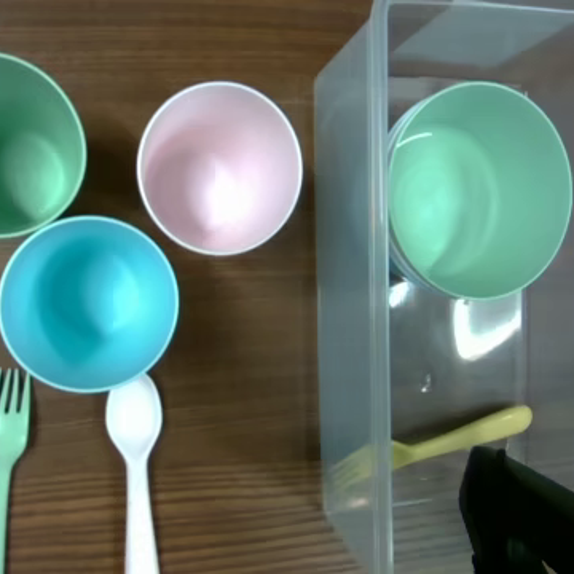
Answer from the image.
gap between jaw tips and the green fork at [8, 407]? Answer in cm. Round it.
23 cm
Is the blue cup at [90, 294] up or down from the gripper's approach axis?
down
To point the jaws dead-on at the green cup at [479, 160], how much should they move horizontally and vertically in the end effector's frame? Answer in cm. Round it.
17 cm to the right and 0 cm up
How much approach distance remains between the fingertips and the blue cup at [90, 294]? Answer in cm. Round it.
20 cm
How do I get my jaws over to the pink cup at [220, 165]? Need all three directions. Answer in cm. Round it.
0 cm to the right, 0 cm up and 24 cm forward
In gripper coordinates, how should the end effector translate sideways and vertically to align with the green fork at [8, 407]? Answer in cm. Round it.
12 cm to the left and 12 cm down
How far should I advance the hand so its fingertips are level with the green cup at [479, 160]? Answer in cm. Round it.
26 cm
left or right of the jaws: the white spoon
left
